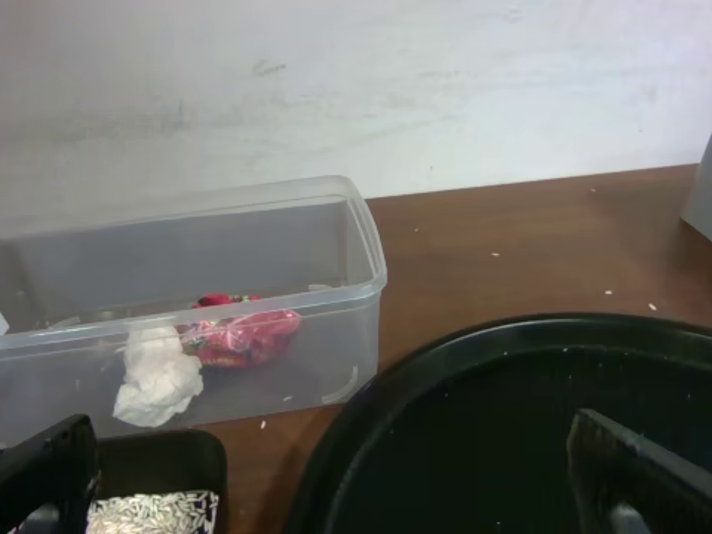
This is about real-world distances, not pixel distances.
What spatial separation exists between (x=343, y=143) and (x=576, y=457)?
1.728ft

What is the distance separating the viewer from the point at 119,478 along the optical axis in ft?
0.877

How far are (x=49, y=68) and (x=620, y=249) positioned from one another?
619mm

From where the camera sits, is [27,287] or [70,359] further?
[27,287]

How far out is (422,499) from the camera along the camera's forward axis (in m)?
0.258

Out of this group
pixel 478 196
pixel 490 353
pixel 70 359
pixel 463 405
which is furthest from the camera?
pixel 478 196

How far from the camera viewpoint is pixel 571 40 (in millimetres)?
548

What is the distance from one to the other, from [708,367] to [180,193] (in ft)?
1.801

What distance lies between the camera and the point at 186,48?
0.513 m

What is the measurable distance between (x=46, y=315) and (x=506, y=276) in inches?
16.76

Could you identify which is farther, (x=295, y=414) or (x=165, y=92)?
(x=165, y=92)

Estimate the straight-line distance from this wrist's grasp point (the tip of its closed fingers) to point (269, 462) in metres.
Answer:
0.218

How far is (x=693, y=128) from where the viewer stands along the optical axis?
2.013ft

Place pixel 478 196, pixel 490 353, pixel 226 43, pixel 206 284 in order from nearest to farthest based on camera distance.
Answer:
pixel 490 353 < pixel 206 284 < pixel 226 43 < pixel 478 196

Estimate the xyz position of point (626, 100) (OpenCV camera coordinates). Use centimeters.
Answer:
(32.5, -20.1, 58.8)

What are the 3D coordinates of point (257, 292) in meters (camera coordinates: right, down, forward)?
(-0.093, 0.024, 0.451)

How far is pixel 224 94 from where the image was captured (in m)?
0.541

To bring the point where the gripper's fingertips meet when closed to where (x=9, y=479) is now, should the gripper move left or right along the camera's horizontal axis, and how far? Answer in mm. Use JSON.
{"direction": "left", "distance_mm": 46}

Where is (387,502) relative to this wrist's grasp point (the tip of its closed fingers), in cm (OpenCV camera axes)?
(2.2, 9.2, 16.3)

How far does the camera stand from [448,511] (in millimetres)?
252

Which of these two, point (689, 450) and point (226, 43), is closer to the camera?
point (689, 450)

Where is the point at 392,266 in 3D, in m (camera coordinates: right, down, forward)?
(0.035, -0.001, 0.476)

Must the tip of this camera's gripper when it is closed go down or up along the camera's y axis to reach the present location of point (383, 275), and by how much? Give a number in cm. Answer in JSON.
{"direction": "up", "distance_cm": 2.9}

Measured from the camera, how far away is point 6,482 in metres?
0.068

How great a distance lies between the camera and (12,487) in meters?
0.069

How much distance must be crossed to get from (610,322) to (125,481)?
12.96 inches

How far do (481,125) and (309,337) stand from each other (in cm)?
41.4
